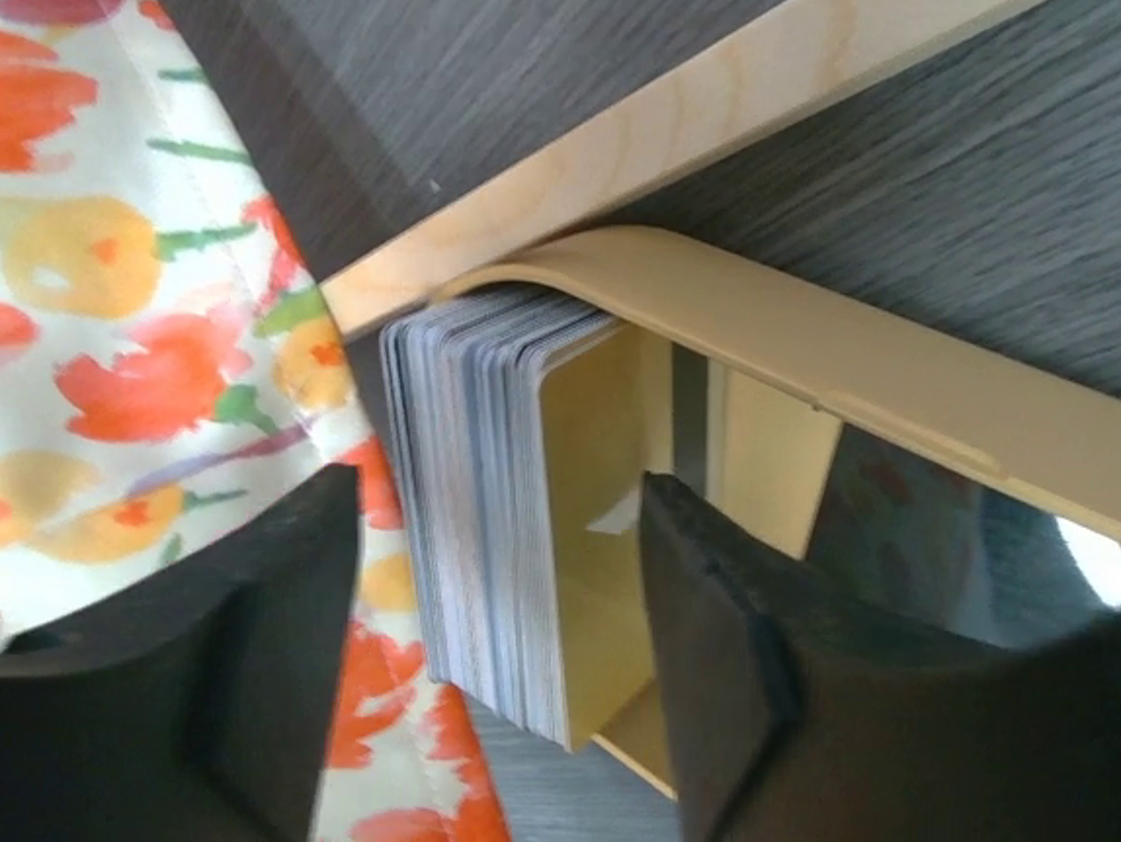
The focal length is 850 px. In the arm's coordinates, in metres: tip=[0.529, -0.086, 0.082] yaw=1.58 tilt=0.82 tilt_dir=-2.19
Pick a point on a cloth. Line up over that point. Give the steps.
Cloth: at (20, 378)
Going straight down, the gripper lands at: (497, 479)
Gap right in the image: about -0.089 m
Gap up in the image: about 0.008 m
Image right, in the arm's axes = (cos(yaw), sin(yaw)) = (cos(1.58), sin(1.58)) = (-0.009, 1.000)
Image up, in the arm's axes = (-sin(yaw), cos(yaw)) = (-1.000, -0.009)
Move = gap right * image right + gap up * image up = -0.089 * (-0.009, 1.000) + 0.008 * (-1.000, -0.009) = (-0.007, -0.089) m
New position = tip + move = (0.529, -0.086) + (-0.007, -0.089) = (0.522, -0.175) m
Length of the move = sqrt((-0.007)^2 + (-0.089)^2) = 0.089 m
Already lined up (within 0.02 m)? 0.089 >= 0.02, so no
